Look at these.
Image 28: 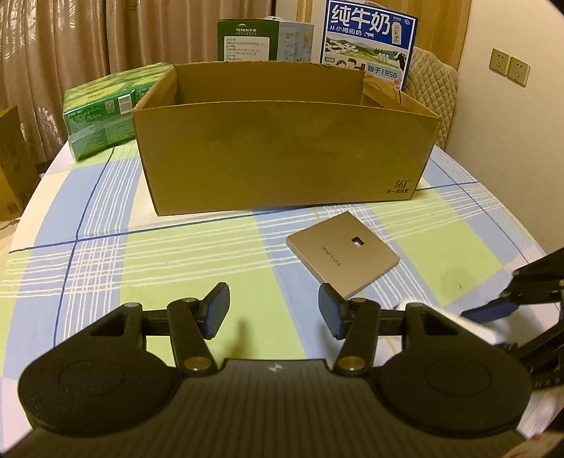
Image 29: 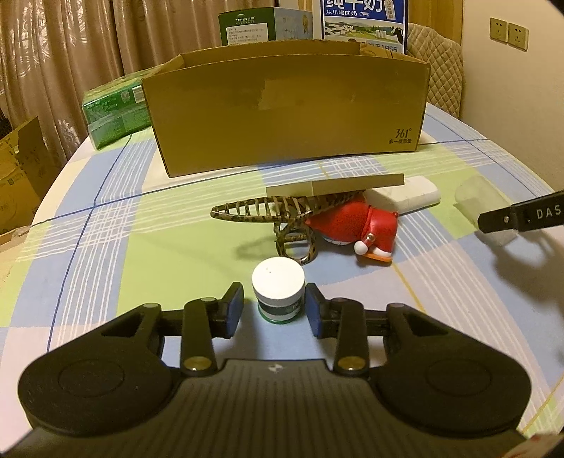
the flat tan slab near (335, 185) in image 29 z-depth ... 16 cm
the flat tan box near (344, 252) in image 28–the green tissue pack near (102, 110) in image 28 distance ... 42 cm
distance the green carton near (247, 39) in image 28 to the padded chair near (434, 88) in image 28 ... 67 cm
